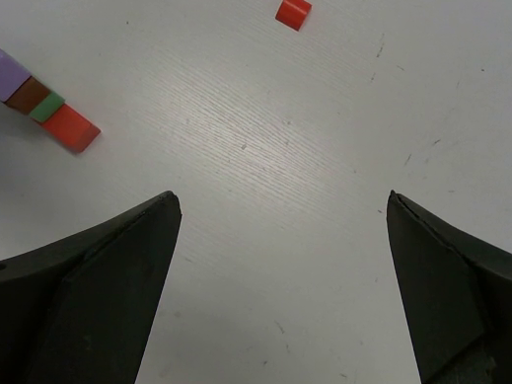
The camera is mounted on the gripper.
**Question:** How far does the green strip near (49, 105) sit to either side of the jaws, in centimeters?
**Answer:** 22.2 centimeters left, more or less.

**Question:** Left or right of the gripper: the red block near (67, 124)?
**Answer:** Easy: left.

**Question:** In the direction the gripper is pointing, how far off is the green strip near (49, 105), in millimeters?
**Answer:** 174 millimeters along the approach axis.

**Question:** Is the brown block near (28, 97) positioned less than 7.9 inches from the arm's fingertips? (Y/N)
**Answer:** N

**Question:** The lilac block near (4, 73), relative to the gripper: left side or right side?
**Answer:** left

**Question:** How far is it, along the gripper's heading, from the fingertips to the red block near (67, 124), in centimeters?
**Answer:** 17.0 centimeters ahead.

